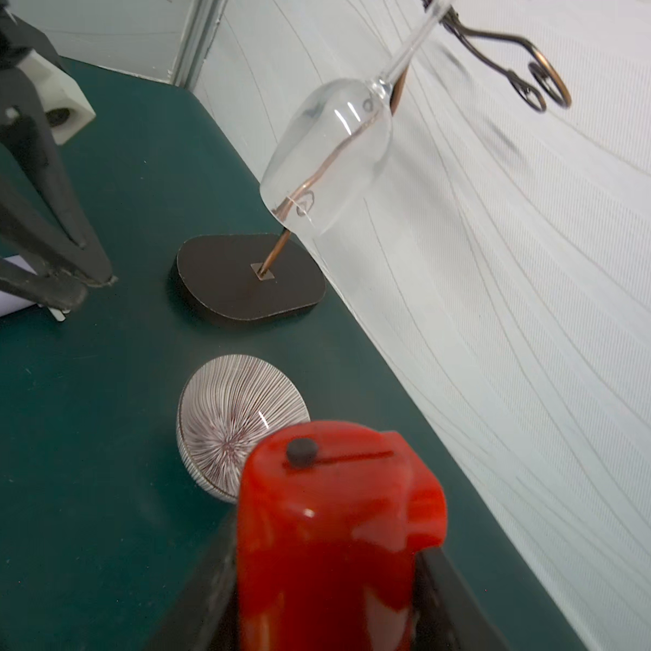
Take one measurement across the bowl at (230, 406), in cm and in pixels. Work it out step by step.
Physical size ~ 11.0 cm
Opposite edges: (186, 468), (277, 368)
Size in the image = sqrt((277 - 186)**2 + (468 - 368)**2) = 135 px
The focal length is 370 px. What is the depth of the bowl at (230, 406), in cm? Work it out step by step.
Depth = focal length * physical size / size in the image = 370 * 11.0 / 135 = 30.1 cm
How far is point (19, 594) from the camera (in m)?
0.207
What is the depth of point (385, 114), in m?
0.232
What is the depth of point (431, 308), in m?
0.509
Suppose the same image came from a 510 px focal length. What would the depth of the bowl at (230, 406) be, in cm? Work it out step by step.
Depth = focal length * physical size / size in the image = 510 * 11.0 / 135 = 41.6 cm
